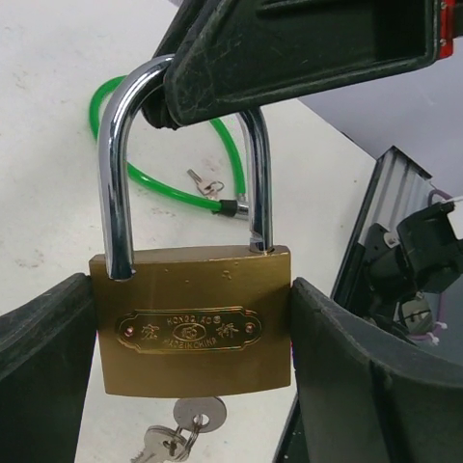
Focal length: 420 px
(1) How far would the fingers have to move in a straight line to touch the brass padlock located at <189, 301>?
Solution: About 0.014 m.
(2) Give the distance from the end effector fingertips to the shackle located at <141, 82>.
Solution: About 0.071 m.
